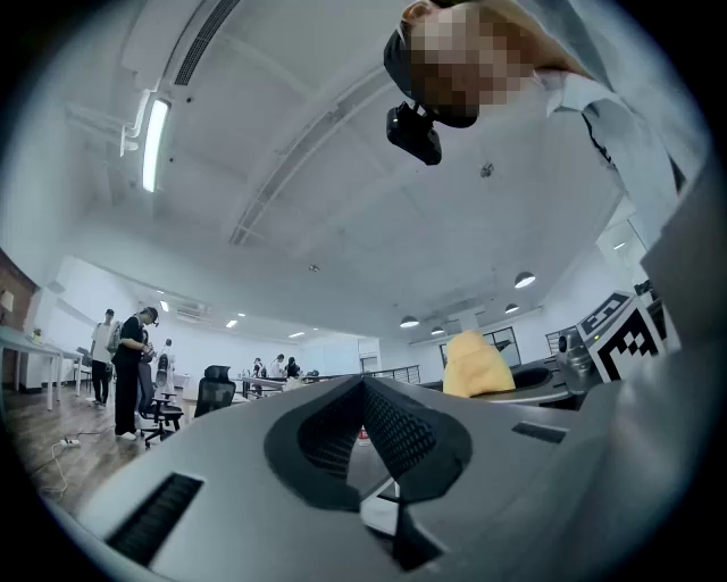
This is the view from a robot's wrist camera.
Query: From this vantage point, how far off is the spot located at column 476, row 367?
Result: 16 centimetres
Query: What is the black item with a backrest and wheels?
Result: An office chair
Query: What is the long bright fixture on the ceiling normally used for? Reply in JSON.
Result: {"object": "ceiling light", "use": "lighting a room"}
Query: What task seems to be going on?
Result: A person wearing a head-mounted device seems to be using a gripper near a soft-looking yellow object.
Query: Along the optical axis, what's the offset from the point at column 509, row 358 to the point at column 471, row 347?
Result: -489 centimetres
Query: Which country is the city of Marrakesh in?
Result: Morocco
